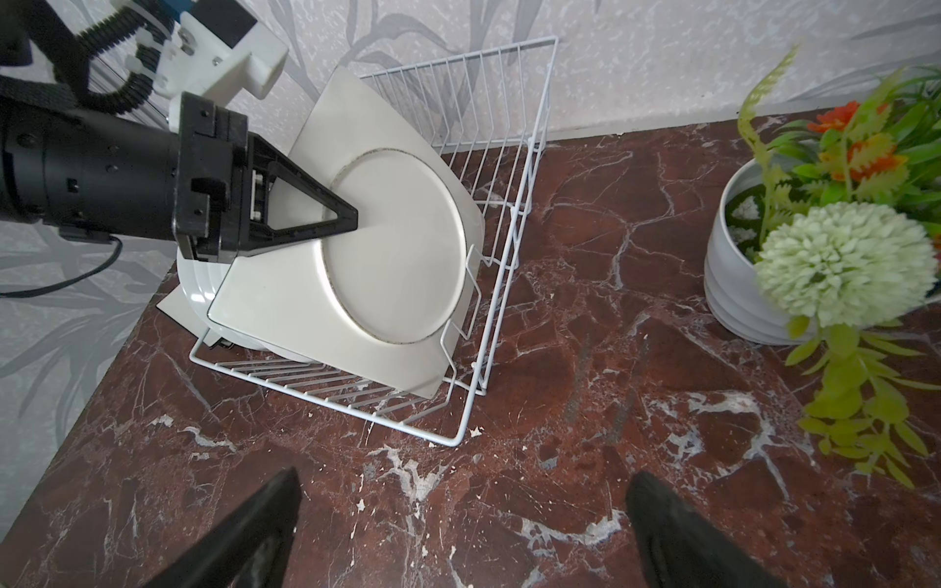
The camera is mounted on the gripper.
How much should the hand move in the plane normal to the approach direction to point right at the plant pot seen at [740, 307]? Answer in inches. 8.9 inches to the right, 1.5 inches down
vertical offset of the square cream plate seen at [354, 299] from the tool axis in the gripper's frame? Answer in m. 0.027 metres down
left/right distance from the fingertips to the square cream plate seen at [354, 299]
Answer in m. 0.076 metres to the left
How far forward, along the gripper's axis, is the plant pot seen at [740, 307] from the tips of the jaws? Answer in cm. about 16.6 centimetres
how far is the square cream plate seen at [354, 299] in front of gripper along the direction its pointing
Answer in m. about 0.162 metres
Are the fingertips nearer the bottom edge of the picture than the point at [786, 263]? yes
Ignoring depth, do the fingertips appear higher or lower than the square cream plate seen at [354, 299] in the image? lower
